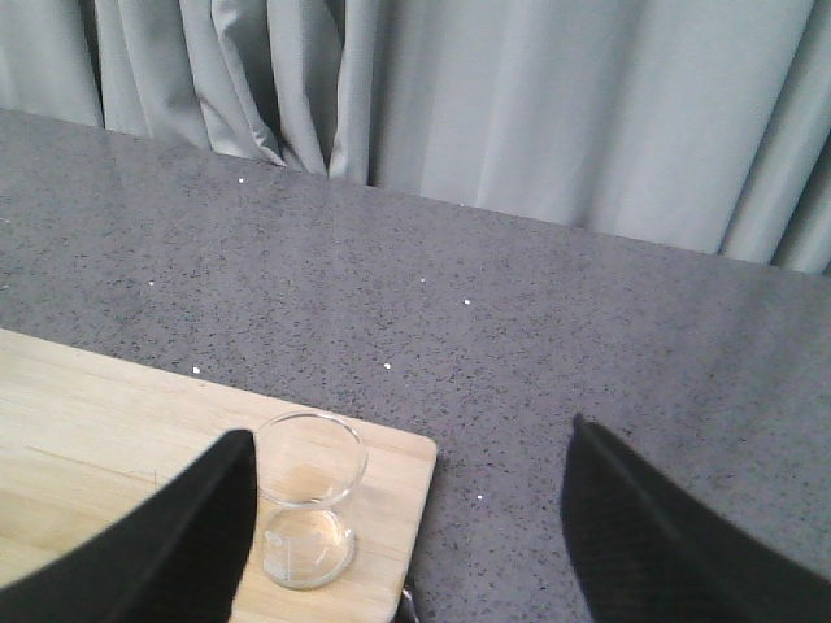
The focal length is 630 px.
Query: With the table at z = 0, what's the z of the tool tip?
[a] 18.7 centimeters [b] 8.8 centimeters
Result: a
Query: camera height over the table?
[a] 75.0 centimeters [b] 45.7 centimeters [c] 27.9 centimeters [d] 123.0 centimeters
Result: c
